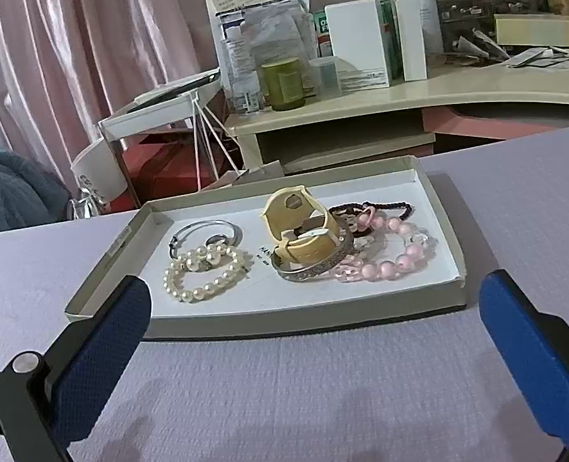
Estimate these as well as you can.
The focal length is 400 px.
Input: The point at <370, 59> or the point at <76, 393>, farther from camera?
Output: The point at <370, 59>
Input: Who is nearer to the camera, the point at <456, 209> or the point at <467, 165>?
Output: The point at <456, 209>
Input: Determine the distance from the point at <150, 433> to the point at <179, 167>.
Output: About 652 mm
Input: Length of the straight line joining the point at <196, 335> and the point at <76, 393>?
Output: About 194 mm
